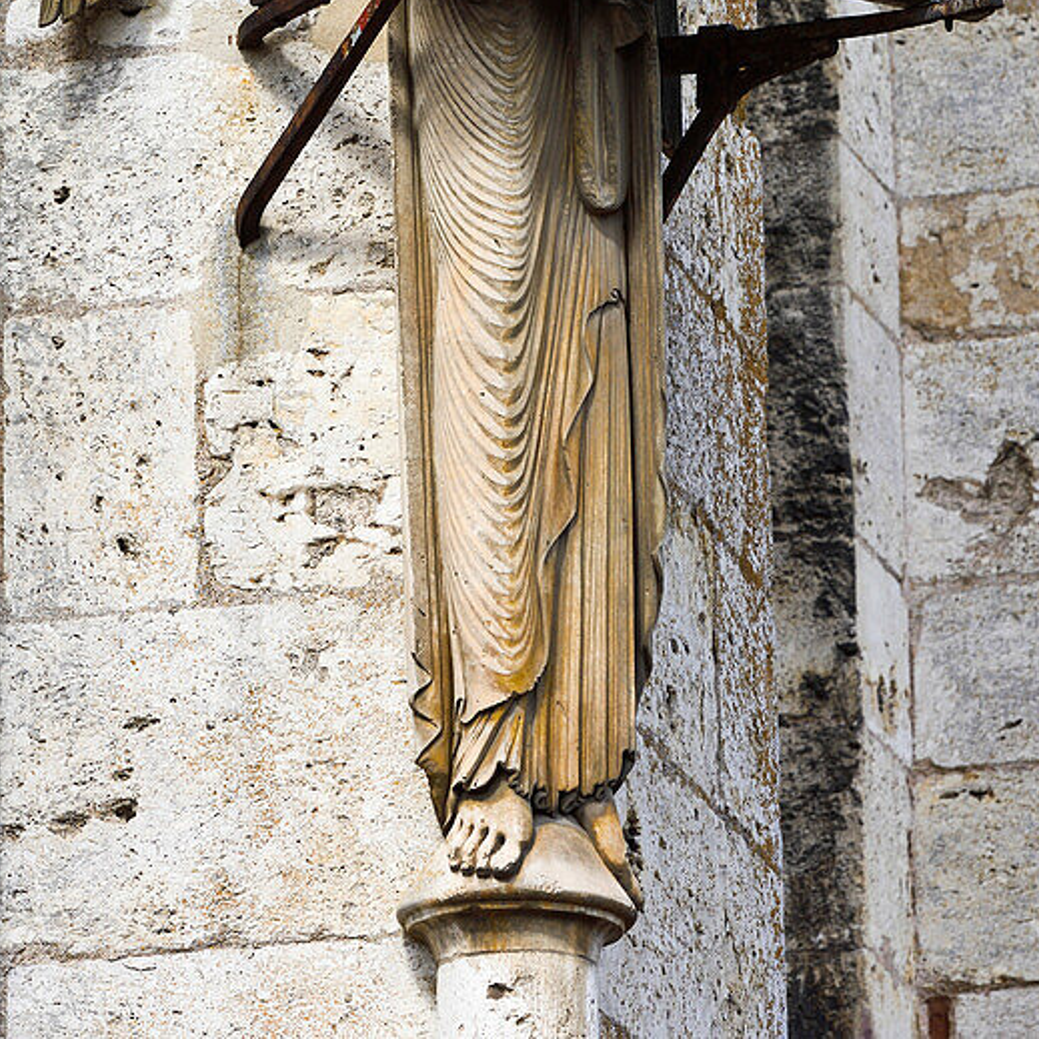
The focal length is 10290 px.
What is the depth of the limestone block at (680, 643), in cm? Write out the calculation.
Opposite edges: (679, 487), (653, 783)
Real span ≈ 35.3 cm
Apparent span = √((679 − 653)² + (783 − 487)²) = 297 px
Depth = focal length × real span / apparent span = 10290 × 35.3 / 297 = 1223.0 cm
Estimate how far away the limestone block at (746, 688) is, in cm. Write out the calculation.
Opposite edges: (755, 505), (761, 871)
Real span ≈ 45.4 cm
Apparent span = √((761 − 755)² + (871 − 505)²) = 366 px
Depth = focal length × real span / apparent span = 10290 × 45.4 / 366 = 1276.4 cm
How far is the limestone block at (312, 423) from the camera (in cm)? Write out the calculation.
Opposite edges: (316, 293), (314, 590)
Real span ≈ 32.7 cm
Apparent span = √((316 − 314)² + (590 − 293)²) = 297 px
Depth = focal length × real span / apparent span = 10290 × 32.7 / 297 = 1132.9 cm
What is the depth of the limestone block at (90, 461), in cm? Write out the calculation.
Opposite edges: (102, 311), (102, 610)
Real span ≈ 33.3 cm
Apparent span = 610 − 311 = 299 px
Depth = focal length × real span / apparent span = 10290 × 33.3 / 299 = 1146.0 cm
